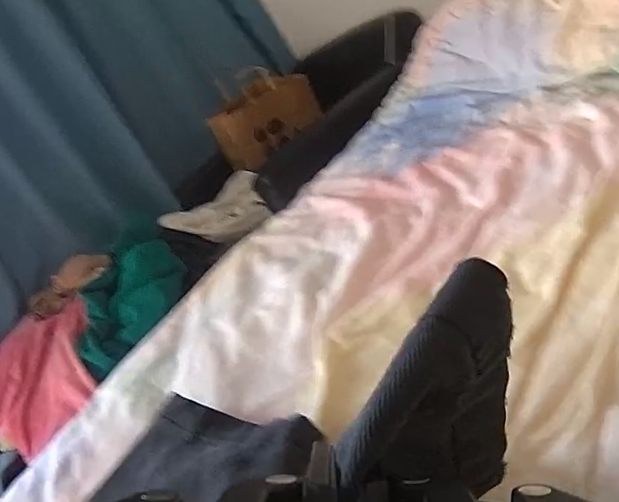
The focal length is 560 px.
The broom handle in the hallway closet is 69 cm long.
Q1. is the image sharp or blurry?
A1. a bit blurry

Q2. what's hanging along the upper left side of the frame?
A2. It's a blue curtain.

Q3. Give me the range from the camera to point (51, 297).
A3. Approx. 155.0 cm.

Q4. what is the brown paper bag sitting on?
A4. a black chair or seat

Q5. Does the brown paper bag near (265, 118) fall at a range of less than 70 cm from the camera?
A5. No.

Q6. Which is the closer of the two, point (18, 450) or point (164, 69)?
A6. Point (18, 450).

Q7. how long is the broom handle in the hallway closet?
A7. The broom handle is 69 cm long.

